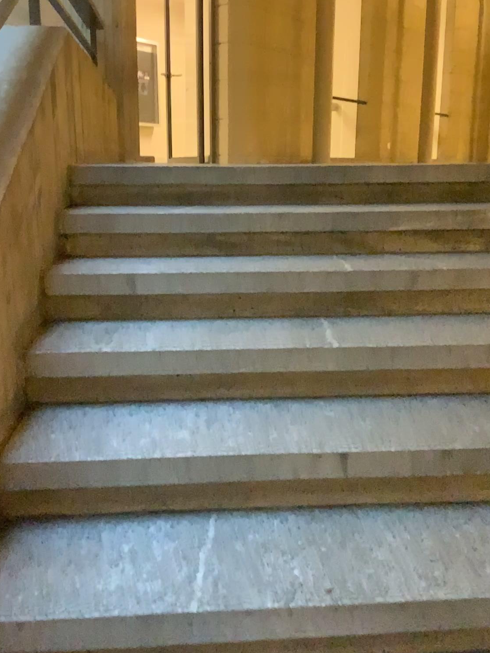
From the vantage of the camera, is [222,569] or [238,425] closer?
[222,569]

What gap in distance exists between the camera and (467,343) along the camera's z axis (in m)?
1.93

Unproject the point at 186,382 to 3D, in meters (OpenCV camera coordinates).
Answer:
(-0.15, 0.15, 1.83)

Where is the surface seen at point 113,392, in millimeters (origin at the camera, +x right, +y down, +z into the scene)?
(-342, 172, 1815)

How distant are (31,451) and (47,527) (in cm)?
17

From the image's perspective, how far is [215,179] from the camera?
2.67 meters

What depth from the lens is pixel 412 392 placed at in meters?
1.90

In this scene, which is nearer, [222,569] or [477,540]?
[222,569]

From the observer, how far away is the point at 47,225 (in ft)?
7.06

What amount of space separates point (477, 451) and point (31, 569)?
1.01 m

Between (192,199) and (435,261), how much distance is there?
0.93m

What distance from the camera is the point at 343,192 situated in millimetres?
2713

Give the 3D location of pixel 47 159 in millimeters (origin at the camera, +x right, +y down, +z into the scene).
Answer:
(-632, -535, 2223)

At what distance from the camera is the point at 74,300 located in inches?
81.7

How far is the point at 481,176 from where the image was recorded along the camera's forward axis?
278cm

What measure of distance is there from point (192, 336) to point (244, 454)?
499 mm

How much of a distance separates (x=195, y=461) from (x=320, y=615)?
0.43 m

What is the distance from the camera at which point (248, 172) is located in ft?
8.87

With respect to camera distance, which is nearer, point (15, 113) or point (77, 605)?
point (77, 605)

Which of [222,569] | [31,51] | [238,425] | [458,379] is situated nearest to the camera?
[222,569]

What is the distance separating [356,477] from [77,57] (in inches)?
87.2

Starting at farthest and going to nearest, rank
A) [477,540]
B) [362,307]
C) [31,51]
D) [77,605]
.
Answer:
[31,51] → [362,307] → [477,540] → [77,605]

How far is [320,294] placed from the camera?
86.1 inches
